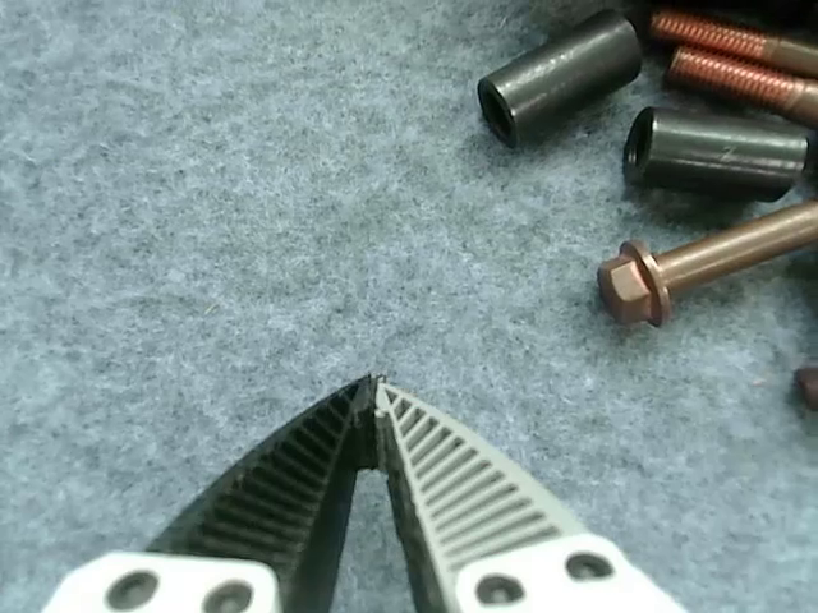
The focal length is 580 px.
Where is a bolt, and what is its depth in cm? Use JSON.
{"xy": [703, 262], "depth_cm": 12.6}
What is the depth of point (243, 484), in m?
0.095
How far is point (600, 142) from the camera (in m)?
0.144
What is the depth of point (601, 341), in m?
0.139
